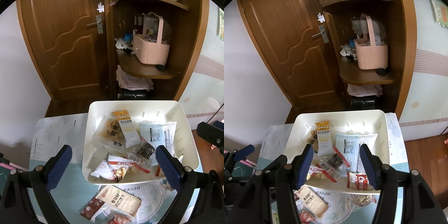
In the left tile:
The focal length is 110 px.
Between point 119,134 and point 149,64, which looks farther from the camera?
point 149,64

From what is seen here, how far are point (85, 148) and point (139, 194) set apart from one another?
8.25 inches

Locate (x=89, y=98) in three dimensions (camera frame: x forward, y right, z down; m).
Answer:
(1.392, -0.307, -0.173)

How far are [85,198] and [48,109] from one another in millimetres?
1305

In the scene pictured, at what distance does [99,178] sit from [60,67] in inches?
45.49

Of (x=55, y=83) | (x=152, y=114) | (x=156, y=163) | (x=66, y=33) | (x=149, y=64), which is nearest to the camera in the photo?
(x=156, y=163)

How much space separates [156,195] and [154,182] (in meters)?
0.047

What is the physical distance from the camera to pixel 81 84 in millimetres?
1233

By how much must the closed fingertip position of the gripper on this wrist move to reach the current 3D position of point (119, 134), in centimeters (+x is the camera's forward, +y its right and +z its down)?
(17.9, 2.1, 2.7)

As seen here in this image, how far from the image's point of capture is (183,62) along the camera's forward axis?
0.392 m

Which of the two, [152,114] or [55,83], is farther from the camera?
[55,83]

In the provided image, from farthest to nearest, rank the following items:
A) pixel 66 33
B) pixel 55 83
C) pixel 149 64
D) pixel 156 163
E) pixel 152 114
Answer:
pixel 55 83
pixel 66 33
pixel 149 64
pixel 152 114
pixel 156 163

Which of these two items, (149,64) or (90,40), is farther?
(90,40)

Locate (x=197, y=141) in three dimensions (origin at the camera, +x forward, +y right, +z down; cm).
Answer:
(94.3, 103.1, 34.2)

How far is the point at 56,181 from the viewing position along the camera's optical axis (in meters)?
0.065

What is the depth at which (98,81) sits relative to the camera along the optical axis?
1.223 m

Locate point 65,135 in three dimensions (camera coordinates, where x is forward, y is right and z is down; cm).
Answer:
(36.3, -17.7, 8.7)

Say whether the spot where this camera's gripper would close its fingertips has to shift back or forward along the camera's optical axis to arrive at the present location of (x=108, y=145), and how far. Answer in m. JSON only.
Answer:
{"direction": "forward", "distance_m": 0.175}

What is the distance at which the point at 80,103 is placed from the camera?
1.362 meters

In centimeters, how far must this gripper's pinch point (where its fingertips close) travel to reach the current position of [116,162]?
11.3

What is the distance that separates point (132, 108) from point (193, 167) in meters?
0.278

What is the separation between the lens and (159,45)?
45.2 cm

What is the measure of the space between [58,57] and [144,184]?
121.9 cm

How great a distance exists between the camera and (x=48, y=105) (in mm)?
1265

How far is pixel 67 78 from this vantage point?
3.719 feet

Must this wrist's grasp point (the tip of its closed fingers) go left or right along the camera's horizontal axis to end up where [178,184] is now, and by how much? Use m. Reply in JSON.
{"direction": "right", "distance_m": 0.049}

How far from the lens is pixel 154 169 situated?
252mm
